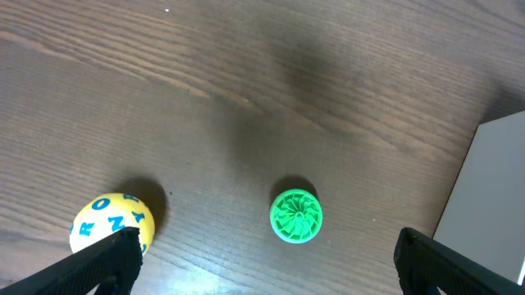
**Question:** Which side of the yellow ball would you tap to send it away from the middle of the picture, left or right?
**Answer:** right

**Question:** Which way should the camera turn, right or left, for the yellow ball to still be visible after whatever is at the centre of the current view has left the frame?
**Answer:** left

